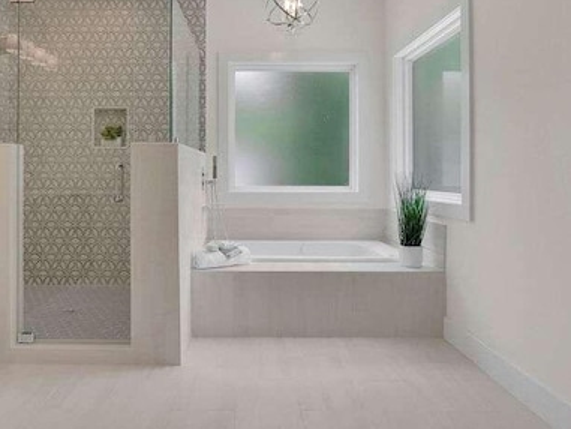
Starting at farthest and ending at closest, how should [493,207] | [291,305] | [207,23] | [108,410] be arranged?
[207,23], [291,305], [493,207], [108,410]

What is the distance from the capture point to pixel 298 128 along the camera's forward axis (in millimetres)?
5197

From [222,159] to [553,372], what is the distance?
310 cm

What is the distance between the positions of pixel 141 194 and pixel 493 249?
182 cm

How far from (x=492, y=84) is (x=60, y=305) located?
265 centimetres

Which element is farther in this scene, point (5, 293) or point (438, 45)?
point (438, 45)

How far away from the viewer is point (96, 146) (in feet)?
11.4

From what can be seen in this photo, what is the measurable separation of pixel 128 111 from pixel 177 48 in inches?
21.3

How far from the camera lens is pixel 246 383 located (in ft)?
9.65

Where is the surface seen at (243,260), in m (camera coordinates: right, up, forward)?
(-0.27, -0.29, 3.90)

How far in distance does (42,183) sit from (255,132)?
2.15 metres

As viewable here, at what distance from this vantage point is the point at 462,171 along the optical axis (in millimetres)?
3437

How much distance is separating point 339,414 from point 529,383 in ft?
2.78

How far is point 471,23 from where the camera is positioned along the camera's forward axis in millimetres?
3333

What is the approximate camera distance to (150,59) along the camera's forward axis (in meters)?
3.58

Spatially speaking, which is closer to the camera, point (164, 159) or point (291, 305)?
point (164, 159)

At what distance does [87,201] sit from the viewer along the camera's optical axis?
11.2 ft

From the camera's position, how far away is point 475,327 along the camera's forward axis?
11.1ft

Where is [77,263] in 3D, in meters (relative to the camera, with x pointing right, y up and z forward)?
(-1.21, -0.28, 3.45)

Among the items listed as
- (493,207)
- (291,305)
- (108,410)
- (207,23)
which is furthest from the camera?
(207,23)

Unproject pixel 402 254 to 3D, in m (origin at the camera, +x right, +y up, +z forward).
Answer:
(0.74, -0.25, 3.95)

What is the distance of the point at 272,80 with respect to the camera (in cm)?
512

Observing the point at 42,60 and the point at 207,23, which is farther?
the point at 207,23
